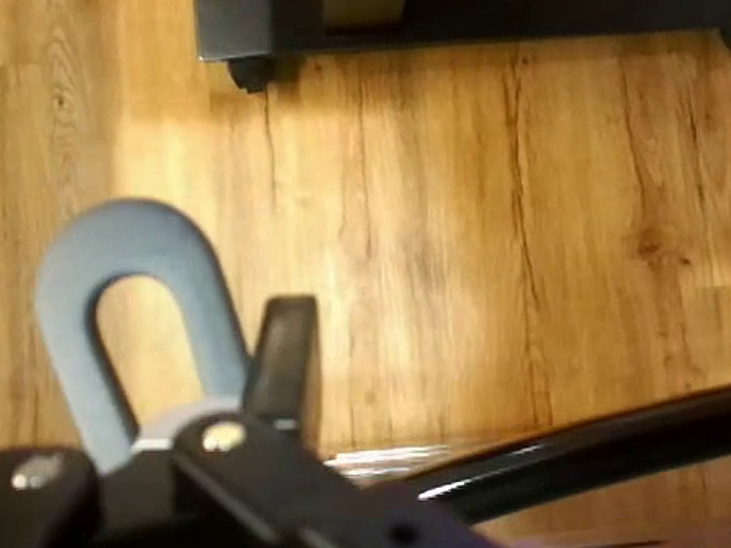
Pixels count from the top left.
71 cm — is the oven door bar seen at (667, 426) closer than that to the camera?
a. Yes b. No
a.
Can you tell me which is farther away, pixel (437, 56) or pixel (233, 479)?
a. pixel (437, 56) b. pixel (233, 479)
a.
does pixel (356, 540) sit closer to the lens than pixel (658, 223) does
a. No b. Yes
b.
Where along the depth axis is pixel (296, 400), counting from the camera?
a. 13 cm b. 6 cm
a.
Estimate depth: pixel (401, 413).
a. 250 cm b. 115 cm
b.
